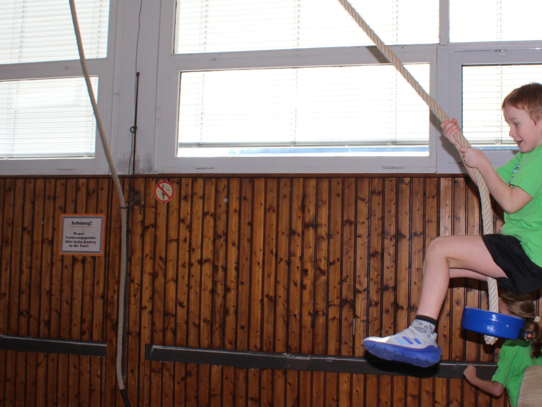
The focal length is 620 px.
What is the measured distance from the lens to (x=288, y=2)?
4757mm

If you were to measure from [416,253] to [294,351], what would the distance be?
3.68ft

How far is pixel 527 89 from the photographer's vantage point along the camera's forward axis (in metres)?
2.53

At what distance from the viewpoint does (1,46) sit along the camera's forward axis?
18.4 ft

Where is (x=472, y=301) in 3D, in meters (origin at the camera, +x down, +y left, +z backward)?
(0.66, -1.36, -4.11)

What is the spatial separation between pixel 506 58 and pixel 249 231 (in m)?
2.23

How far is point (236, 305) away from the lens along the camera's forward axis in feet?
15.3

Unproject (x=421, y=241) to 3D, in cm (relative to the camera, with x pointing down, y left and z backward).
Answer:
(26, -105, -425)

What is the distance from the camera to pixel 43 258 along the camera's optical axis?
206 inches

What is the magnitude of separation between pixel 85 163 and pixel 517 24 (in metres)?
3.51

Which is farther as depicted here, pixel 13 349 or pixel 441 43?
pixel 13 349

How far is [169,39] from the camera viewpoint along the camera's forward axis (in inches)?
196

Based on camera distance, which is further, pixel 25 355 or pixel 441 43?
pixel 25 355

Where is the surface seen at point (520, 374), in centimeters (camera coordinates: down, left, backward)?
(101, -147, -356)

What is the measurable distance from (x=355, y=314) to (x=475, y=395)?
0.96 m

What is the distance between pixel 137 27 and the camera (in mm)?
5057

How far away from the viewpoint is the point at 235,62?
15.8 feet

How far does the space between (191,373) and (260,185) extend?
1.48 metres

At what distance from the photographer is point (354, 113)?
14.9 feet

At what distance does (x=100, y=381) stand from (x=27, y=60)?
274 centimetres
